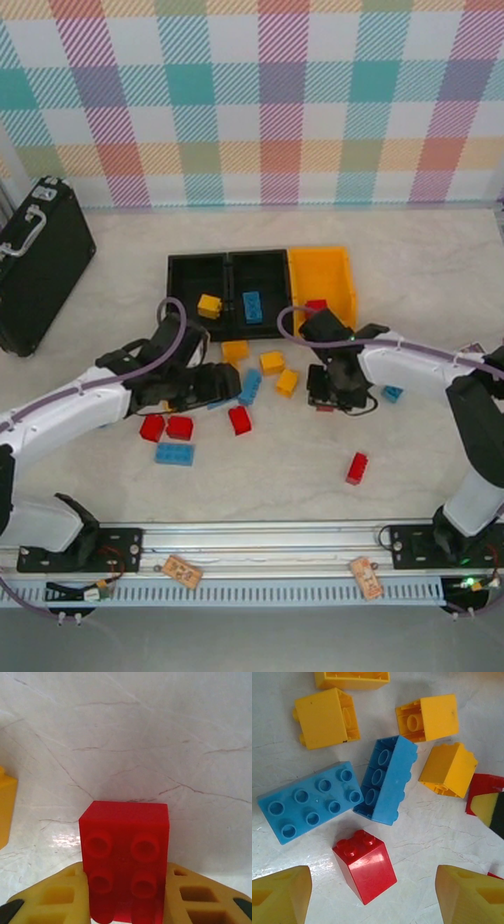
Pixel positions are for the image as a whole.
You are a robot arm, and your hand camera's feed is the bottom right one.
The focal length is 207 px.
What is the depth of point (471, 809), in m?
0.236
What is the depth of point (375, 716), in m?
0.168
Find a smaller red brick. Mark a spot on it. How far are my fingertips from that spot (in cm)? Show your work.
Where the fingertips would meet: pixel (373, 876), depth ≈ 9.3 cm
Smaller red brick: pixel (365, 863), depth ≈ 14.6 cm
Forward = object depth − fingertip depth = 14.6 − 9.3 = 5.3 cm
Right of the fingertips ≈ -0.5 cm
Down from the fingertips ≈ 1.0 cm
Total distance = √(forward² + right² + down²) = √(5.3² + (-0.5)² + 1.0²) = 5.4 cm
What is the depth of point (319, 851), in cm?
16.1
